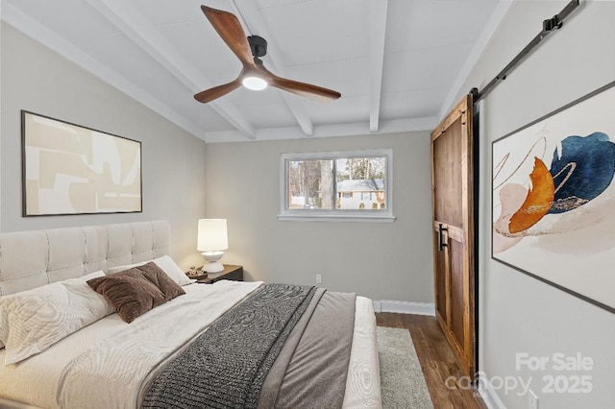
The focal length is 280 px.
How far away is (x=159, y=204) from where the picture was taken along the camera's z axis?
130 inches

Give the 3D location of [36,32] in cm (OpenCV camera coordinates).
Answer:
(-199, -127, 205)

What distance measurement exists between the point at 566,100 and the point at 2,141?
3.26m

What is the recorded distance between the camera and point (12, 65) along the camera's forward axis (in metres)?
1.94

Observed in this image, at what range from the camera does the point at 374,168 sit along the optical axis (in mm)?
3871

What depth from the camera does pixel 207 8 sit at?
4.42 feet

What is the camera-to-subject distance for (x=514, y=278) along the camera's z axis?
163 cm

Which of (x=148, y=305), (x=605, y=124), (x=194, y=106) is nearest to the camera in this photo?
(x=605, y=124)

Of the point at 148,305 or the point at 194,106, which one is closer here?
the point at 148,305

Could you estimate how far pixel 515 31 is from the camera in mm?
1627

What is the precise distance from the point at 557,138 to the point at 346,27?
1.52 metres

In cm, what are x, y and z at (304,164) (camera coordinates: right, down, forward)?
(-5, -59, 412)

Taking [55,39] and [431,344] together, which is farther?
[431,344]

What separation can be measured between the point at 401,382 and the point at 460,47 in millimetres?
2711

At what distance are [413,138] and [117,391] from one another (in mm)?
3711

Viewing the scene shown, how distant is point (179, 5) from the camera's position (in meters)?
1.88

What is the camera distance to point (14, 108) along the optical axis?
1.96 m

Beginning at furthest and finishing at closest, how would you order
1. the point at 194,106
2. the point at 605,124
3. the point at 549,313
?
the point at 194,106, the point at 549,313, the point at 605,124

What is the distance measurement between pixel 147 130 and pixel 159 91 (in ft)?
1.47

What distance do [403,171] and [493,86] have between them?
184cm

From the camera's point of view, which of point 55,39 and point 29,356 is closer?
point 29,356

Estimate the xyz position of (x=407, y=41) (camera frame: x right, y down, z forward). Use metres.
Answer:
(0.78, -1.26, 2.15)

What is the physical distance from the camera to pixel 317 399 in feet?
3.97
